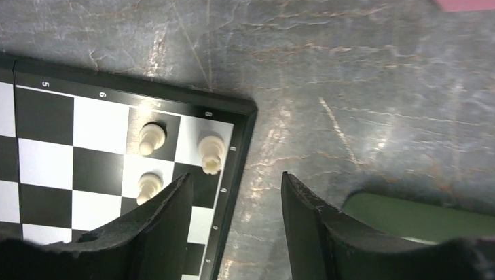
1. Quick one: depth of the board at (50, 116)? A rough figure will do.
~17 centimetres
2. How far is point (24, 64) from the board at (50, 116)? A rough figure will do.
~3 centimetres
3. i need the depth for point (163, 30)
A rough figure will do.
~18 centimetres
4. Report the depth value at the green tray at (416, 217). A rough figure will do.
~21 centimetres
5. distance camera point (92, 11)
A rough figure will do.
~17 centimetres
6. Give me the range from the camera to point (327, 64). A rough figure will do.
~20 centimetres
